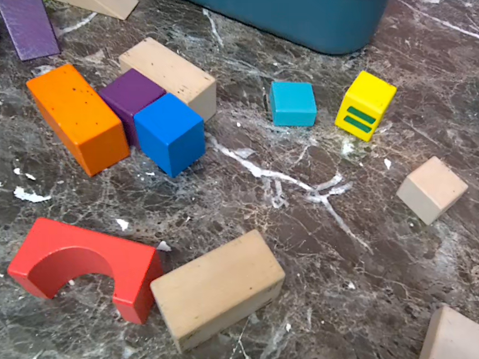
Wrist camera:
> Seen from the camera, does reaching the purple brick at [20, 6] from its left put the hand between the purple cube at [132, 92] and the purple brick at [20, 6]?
no
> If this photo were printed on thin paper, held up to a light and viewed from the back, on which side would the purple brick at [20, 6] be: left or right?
right
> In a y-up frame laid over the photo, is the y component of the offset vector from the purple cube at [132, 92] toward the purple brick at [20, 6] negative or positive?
positive
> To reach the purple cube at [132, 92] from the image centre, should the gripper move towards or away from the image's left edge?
towards
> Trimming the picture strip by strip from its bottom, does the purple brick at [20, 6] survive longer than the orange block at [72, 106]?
yes
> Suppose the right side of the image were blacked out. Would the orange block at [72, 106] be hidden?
no
